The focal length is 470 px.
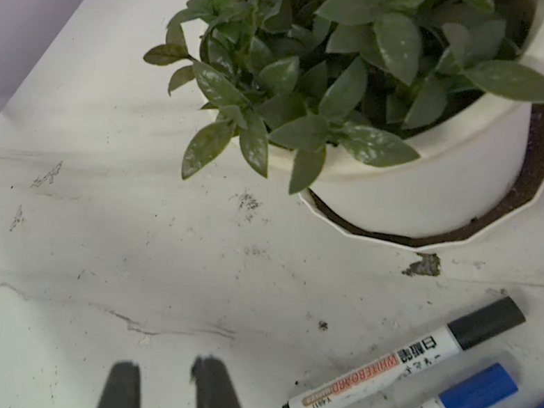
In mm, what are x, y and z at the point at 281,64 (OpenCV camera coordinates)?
(3, -51, 181)

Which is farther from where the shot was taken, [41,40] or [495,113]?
[41,40]

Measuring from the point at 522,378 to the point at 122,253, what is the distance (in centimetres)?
28.2

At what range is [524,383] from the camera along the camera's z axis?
11.29 inches

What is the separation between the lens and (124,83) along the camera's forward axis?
19.31 inches

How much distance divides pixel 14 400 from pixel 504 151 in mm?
404

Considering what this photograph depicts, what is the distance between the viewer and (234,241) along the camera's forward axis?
372 millimetres

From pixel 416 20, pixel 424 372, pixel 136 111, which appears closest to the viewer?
pixel 416 20

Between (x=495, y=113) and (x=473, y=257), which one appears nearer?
(x=495, y=113)

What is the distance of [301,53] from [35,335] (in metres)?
0.353

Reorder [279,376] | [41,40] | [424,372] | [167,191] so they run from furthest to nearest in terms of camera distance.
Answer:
[41,40] > [167,191] > [279,376] > [424,372]

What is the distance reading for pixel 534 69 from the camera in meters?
0.184

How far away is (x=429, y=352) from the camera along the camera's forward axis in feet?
0.958

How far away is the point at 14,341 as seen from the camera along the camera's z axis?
1.377ft

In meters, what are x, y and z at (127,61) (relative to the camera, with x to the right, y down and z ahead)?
(-0.166, -0.152, 0.503)

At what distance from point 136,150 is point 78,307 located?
0.477 feet

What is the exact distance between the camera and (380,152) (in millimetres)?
173

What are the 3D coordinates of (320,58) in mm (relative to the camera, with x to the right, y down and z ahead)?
(19, -57, 197)

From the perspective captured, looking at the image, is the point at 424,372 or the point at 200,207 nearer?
the point at 424,372

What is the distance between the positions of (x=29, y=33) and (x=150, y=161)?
33.8 centimetres

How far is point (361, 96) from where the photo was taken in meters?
0.180

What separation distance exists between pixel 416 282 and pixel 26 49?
573 mm

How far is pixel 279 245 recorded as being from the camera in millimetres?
358
